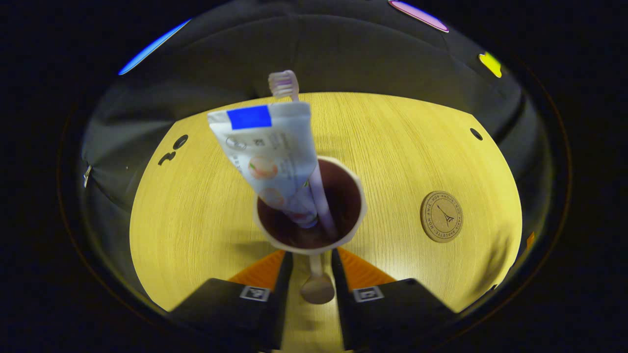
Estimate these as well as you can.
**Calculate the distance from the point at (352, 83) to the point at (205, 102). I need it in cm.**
37.4 centimetres

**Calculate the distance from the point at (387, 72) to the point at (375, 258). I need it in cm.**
39.6 centimetres

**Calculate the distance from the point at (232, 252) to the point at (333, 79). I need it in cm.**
41.3 centimetres

